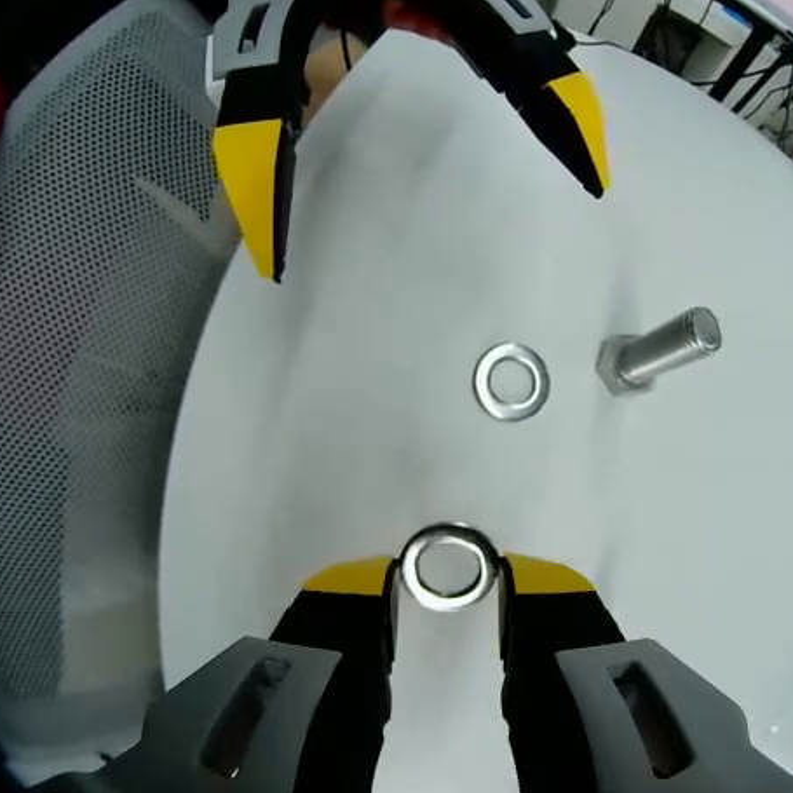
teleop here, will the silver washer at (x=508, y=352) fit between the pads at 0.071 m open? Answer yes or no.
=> yes
